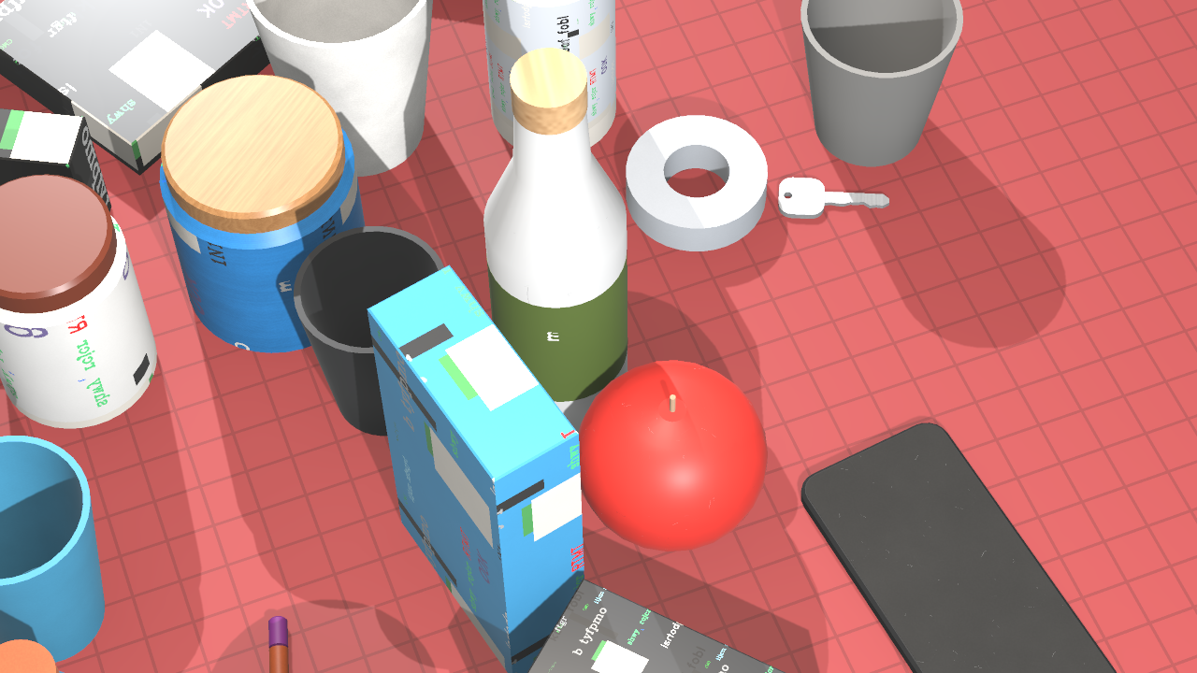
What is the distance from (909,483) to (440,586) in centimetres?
21.5

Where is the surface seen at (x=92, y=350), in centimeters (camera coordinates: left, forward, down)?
(22.4, 111.0, 0.6)

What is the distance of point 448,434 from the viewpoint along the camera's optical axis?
3.180 ft

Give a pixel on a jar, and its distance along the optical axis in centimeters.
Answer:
[255,202], 109.4 centimeters

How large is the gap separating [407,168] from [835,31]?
22.1 cm

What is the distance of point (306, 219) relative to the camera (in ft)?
3.636

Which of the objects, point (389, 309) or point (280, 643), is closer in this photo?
point (389, 309)

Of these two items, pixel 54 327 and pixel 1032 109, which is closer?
pixel 54 327

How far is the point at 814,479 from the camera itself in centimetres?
113.2

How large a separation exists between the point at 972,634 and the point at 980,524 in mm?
55

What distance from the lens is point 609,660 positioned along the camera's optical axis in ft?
3.317

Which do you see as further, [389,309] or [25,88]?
[25,88]

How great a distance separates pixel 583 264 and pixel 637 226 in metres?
0.187

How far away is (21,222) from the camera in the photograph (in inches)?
42.91

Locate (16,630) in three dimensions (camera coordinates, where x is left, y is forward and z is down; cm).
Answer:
(24.5, 105.8, 12.4)

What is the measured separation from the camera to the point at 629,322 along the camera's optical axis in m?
1.189

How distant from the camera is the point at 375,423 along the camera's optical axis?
1.145 metres

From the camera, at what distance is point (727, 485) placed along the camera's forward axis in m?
1.071
